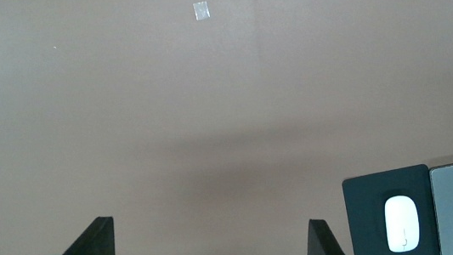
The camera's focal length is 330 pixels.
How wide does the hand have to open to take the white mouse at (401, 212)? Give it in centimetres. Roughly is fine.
I'd put it at 6 centimetres.

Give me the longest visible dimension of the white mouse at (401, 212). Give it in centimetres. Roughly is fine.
around 11 centimetres

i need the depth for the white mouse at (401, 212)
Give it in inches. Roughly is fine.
Its depth is about 24 inches.

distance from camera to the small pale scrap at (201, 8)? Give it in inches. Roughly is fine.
I'd estimate 23 inches.

